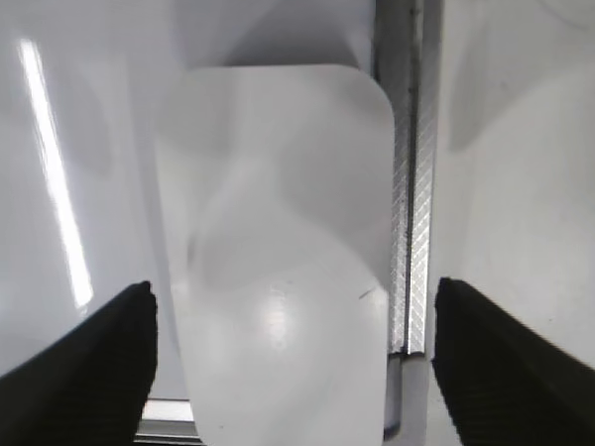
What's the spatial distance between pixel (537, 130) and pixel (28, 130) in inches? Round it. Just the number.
6

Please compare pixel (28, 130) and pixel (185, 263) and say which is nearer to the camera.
pixel (185, 263)

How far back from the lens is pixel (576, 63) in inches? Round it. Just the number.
5

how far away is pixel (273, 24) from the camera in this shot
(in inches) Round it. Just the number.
5

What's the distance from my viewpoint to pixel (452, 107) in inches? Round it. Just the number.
6

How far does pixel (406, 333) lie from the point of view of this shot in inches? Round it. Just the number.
7

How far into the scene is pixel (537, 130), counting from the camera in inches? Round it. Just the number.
6

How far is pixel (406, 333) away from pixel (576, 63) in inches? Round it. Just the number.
4

